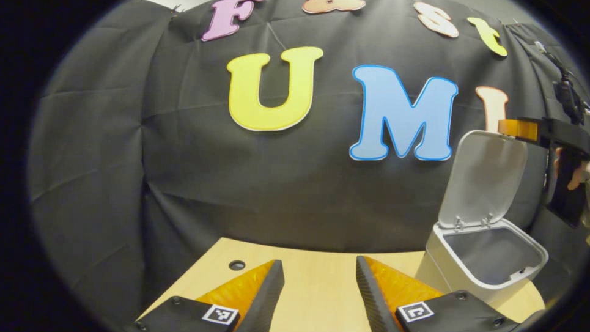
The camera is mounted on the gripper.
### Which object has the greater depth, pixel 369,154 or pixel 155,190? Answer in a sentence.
The more distant is pixel 155,190.

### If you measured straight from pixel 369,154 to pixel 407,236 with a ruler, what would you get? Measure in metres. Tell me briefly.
Around 0.351 meters, point to point.

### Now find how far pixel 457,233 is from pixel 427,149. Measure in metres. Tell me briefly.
Roughly 0.331 meters in a straight line.

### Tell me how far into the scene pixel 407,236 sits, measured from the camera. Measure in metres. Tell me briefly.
Approximately 0.540 meters.

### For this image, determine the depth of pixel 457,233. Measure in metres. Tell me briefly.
Roughly 0.243 meters.

